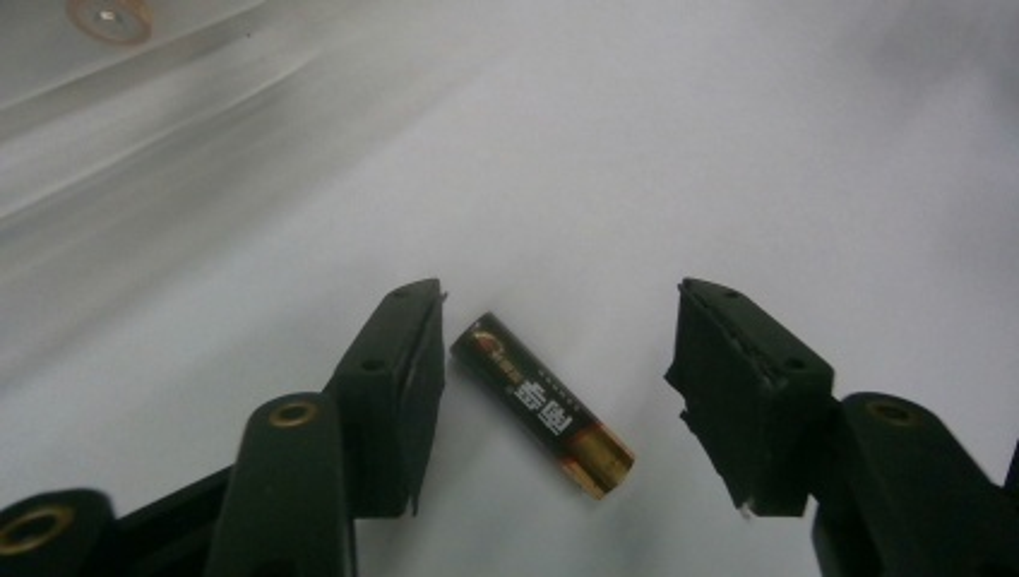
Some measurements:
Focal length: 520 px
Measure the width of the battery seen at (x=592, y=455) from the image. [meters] 0.013m
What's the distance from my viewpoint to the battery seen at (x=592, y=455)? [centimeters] 12.1cm
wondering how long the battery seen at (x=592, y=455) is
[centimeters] 5.0cm
